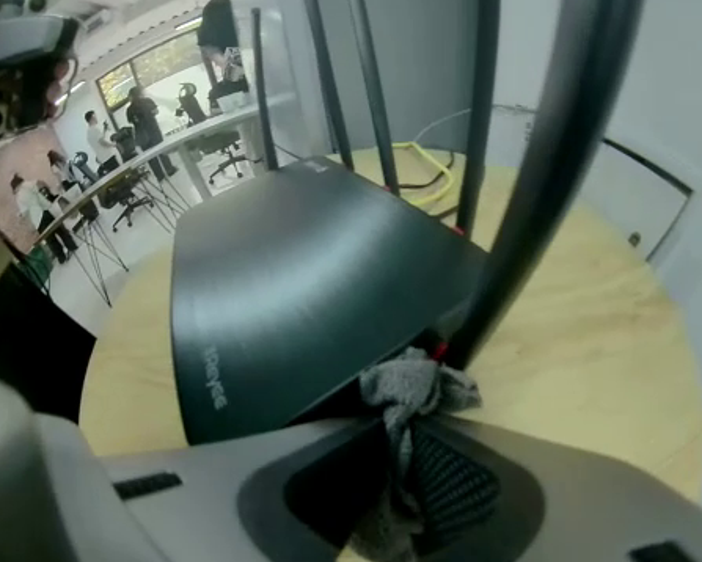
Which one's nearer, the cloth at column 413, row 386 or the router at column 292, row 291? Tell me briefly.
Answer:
The cloth is closer.
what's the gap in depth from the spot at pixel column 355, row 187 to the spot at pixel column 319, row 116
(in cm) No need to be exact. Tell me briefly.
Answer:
Roughly 21 centimeters farther from the camera.
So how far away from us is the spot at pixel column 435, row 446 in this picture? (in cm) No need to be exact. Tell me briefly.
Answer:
Its depth is about 7 centimeters.
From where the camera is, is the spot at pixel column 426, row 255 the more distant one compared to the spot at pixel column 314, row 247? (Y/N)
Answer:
N
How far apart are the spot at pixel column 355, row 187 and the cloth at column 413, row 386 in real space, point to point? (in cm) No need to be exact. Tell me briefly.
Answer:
About 16 centimeters apart.
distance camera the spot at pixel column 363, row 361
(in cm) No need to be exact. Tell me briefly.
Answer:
It's about 9 centimeters away.
